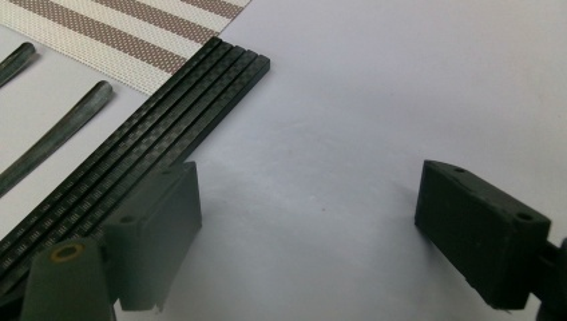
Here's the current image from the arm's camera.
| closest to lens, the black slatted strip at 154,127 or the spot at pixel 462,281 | spot at pixel 462,281 |
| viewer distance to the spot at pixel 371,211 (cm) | 10.3 |
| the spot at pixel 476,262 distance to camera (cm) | 6.6 |
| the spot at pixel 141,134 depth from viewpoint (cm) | 11.4 |
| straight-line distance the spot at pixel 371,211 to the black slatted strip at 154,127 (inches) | 3.5 |
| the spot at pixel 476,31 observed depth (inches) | 5.8 |
